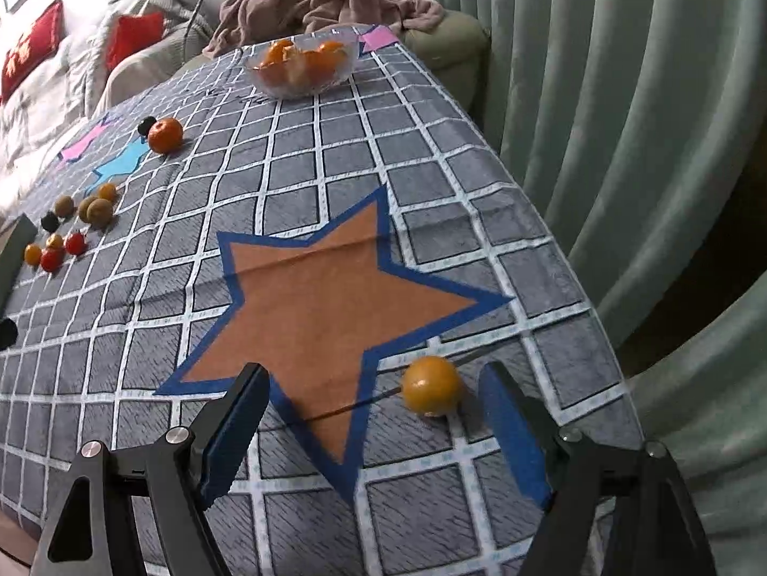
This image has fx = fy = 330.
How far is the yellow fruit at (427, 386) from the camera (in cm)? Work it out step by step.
Actual size ≈ 2.2 cm
Opposite edges: (400, 386), (463, 386)
Size in pixels = 463 - 400 = 63 px
Distance = focal length * actual size / size in pixels = 330 * 2.2 / 63 = 11.5 cm
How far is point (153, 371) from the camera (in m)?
0.134
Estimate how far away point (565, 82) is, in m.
0.493
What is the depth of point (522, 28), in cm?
53.4
